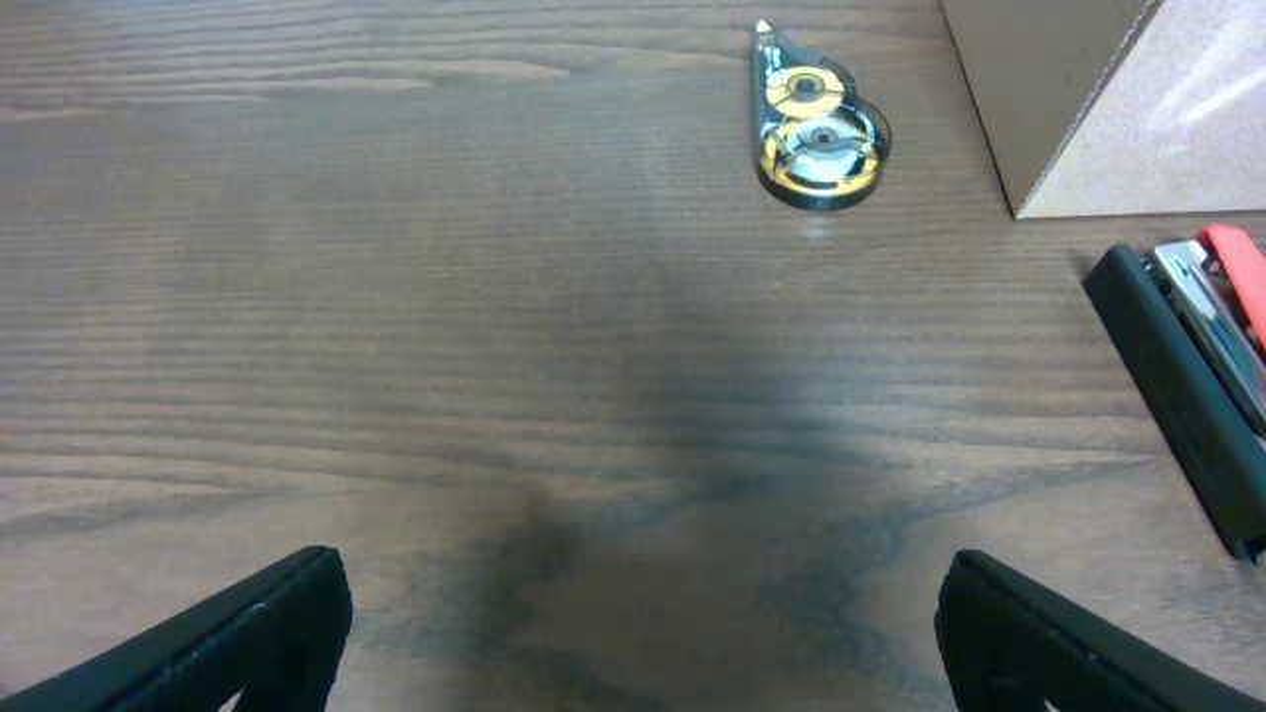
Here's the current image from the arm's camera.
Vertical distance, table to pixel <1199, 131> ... 1.5 inches
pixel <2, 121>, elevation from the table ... 0.0 inches
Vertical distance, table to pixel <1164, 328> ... 0.6 inches
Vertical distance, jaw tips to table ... 3.1 inches
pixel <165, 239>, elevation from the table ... 0.0 inches
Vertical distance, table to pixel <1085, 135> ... 1.5 inches
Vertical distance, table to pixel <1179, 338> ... 0.6 inches
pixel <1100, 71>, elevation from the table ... 2.3 inches
